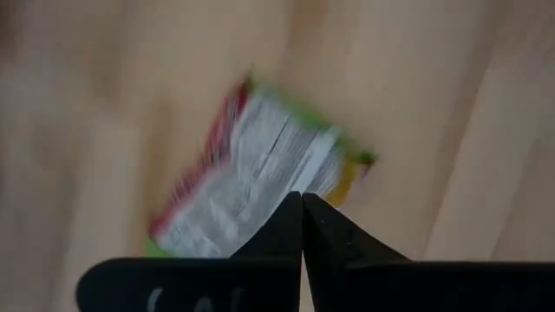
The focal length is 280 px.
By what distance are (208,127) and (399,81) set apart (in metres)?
0.133

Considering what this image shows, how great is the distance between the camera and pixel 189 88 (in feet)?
0.636

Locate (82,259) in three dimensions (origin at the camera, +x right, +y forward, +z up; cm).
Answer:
(-15.6, 22.1, -8.0)

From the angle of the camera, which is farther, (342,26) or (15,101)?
(15,101)

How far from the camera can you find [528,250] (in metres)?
0.197

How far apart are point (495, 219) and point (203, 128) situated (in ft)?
0.705

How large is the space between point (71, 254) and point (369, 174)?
0.238 metres

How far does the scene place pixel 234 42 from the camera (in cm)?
18.7

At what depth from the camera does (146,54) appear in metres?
0.192

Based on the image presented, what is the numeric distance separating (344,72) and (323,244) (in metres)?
0.142

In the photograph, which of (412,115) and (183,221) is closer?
(412,115)

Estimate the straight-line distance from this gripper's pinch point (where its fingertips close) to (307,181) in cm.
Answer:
9.0

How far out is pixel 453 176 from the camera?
0.629 ft

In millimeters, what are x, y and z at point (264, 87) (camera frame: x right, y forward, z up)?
(-10, 191, 49)

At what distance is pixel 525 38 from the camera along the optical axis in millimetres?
175

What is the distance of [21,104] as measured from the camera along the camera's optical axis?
0.204 m

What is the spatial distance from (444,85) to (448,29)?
35mm

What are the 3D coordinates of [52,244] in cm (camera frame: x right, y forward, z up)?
(-18.0, 22.0, -6.8)

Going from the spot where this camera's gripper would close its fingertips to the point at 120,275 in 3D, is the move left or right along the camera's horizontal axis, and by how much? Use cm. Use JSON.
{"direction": "left", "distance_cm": 2.9}

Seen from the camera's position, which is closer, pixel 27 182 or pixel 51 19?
pixel 51 19

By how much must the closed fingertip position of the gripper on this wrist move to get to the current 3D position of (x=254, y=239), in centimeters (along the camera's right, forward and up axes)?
(-1.6, -4.2, -0.1)

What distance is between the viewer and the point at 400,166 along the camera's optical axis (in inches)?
7.60

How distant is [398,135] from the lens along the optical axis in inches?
7.48

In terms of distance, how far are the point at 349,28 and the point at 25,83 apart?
0.232 m

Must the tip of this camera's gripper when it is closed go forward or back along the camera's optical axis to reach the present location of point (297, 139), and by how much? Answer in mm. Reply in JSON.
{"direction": "forward", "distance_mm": 85}
